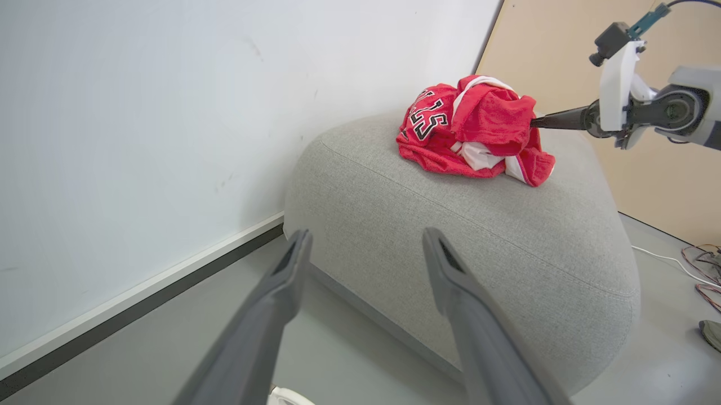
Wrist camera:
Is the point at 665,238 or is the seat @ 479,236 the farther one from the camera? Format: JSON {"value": "point at 665,238"}
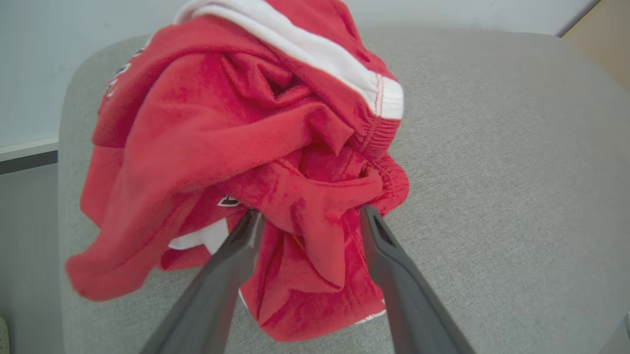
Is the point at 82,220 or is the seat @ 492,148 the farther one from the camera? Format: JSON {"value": "seat @ 492,148"}
